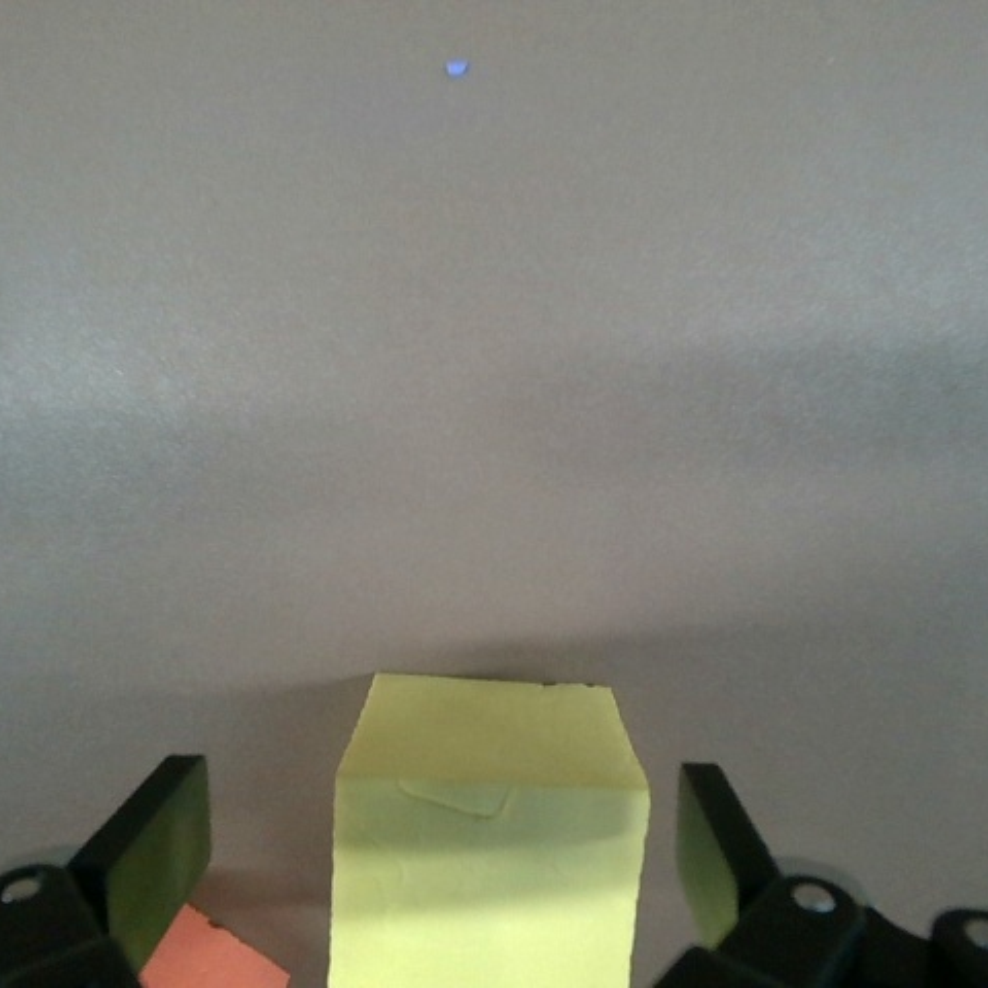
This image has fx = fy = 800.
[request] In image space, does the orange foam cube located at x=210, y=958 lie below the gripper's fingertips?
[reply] Yes.
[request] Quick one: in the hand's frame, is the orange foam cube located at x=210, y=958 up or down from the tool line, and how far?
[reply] It's 67 millimetres down.
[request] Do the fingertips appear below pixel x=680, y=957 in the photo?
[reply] No.
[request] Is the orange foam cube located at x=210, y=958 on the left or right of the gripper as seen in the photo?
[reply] That's left.
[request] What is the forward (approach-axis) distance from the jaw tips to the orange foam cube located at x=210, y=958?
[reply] That'd be 47 millimetres.
